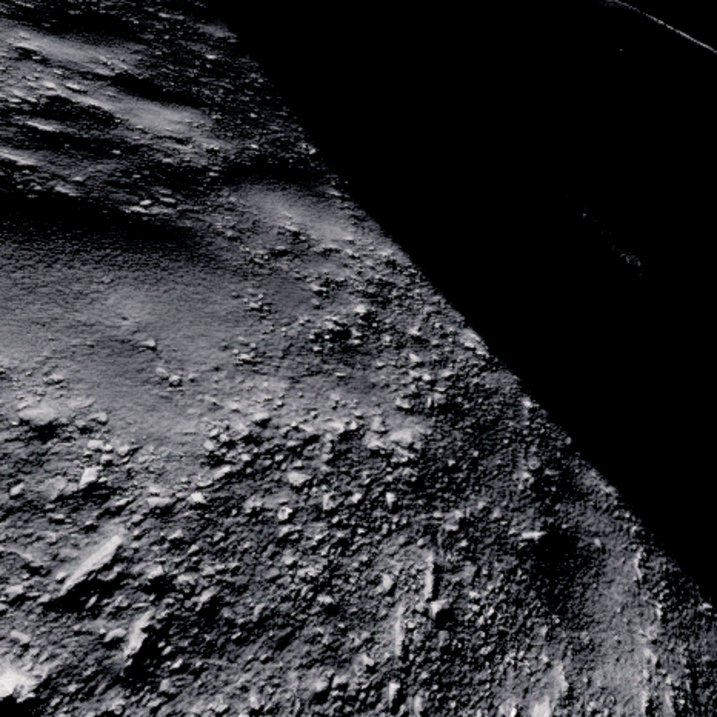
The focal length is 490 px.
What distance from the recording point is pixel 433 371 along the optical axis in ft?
8.93

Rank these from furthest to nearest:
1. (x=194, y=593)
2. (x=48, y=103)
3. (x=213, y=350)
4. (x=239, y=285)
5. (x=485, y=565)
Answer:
(x=48, y=103) → (x=239, y=285) → (x=213, y=350) → (x=485, y=565) → (x=194, y=593)

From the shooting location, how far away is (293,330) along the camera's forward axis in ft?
8.16

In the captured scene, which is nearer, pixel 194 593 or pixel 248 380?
pixel 194 593

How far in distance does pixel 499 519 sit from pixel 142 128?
127 inches

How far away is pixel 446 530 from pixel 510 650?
1.49ft

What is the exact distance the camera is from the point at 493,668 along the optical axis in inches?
68.9

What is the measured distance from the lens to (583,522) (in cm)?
241

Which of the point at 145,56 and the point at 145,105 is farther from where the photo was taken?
the point at 145,56

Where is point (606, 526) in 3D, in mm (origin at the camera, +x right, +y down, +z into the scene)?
(1246, 835, 2460)

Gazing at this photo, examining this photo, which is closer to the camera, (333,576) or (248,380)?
(333,576)

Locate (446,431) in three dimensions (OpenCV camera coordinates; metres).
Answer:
(0.44, 0.35, 2.44)

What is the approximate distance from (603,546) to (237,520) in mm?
1735

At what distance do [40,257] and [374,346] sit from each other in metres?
1.57

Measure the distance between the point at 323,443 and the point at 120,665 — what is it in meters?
0.96

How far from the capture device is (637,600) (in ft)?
7.28

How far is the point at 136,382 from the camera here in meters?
1.93

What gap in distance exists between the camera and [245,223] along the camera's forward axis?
9.75 feet

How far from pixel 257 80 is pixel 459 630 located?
4.61 meters

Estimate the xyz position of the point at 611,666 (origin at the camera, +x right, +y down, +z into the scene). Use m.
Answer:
(0.98, 1.19, 1.94)

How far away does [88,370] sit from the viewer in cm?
188

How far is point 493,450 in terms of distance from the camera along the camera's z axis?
98.0 inches

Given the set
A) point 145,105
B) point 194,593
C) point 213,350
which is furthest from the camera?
point 145,105
